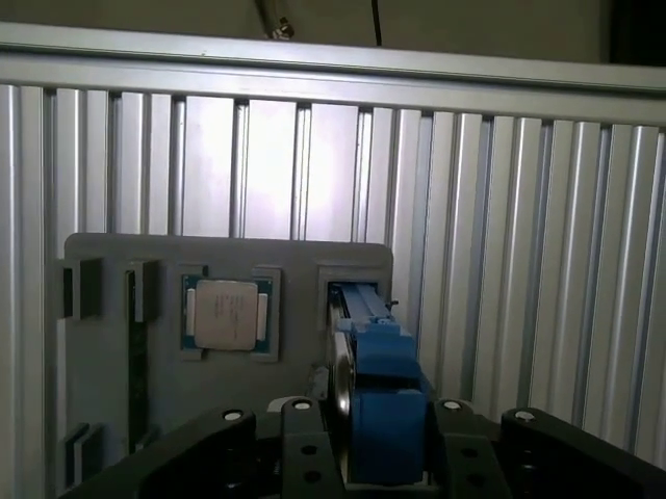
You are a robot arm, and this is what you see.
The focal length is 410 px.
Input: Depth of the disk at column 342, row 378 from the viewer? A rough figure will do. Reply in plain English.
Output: Depth: 131 mm.
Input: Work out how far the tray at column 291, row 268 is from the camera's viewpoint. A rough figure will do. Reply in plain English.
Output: 255 mm from the camera.
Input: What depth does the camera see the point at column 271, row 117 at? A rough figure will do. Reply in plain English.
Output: Depth: 257 mm.
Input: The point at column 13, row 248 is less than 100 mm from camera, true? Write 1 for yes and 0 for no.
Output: 0
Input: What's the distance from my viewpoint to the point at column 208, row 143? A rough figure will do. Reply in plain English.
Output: Estimated at 257 mm.
